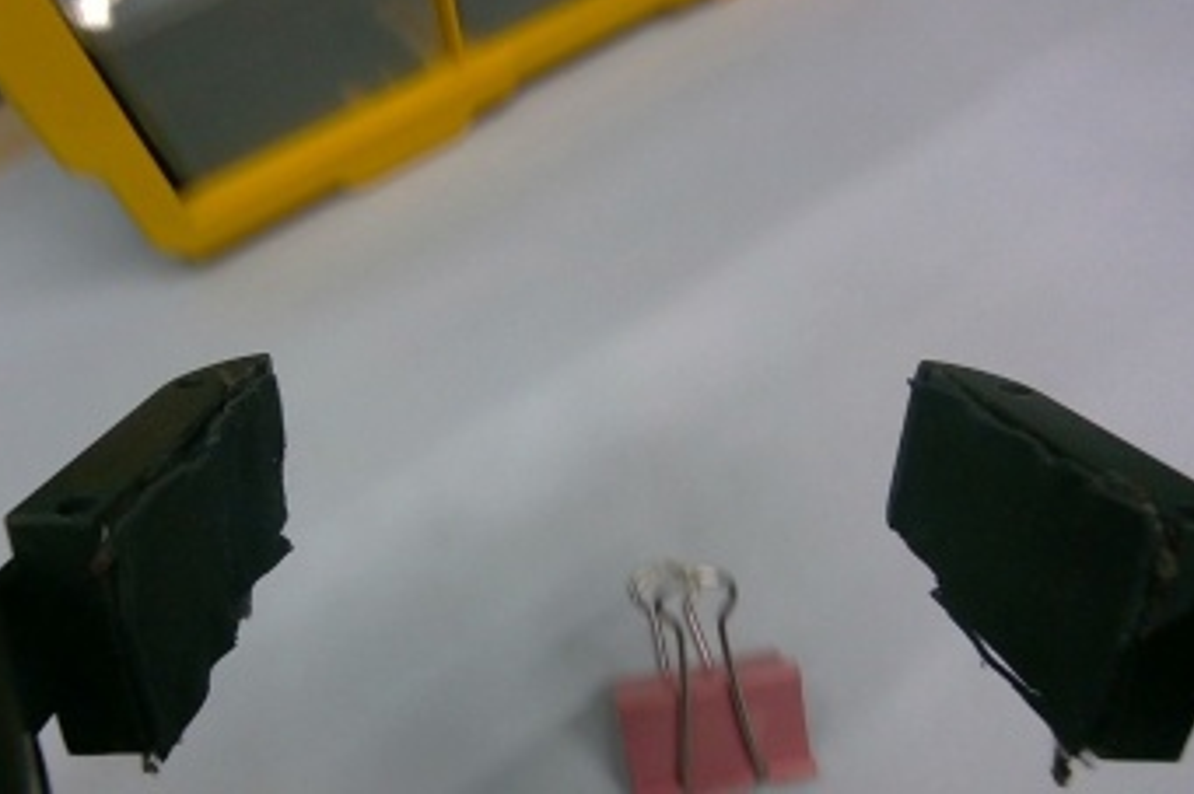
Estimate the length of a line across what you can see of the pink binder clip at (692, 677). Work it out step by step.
True span ≈ 4.1 cm
Endpoints: (617, 690), (793, 662)
Span in the image = sqrt((793 - 617)^2 + (690 - 662)^2) = 178 px
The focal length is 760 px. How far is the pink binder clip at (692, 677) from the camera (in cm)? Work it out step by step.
Distance = focal length * true span / span in the image = 760 * 4.1 / 178 = 17.5 cm
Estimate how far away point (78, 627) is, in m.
0.065
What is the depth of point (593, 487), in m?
0.222
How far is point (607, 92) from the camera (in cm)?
31.9
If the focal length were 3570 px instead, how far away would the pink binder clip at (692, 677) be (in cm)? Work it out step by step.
Distance = focal length * true span / span in the image = 3570 * 4.1 / 178 = 82.2 cm
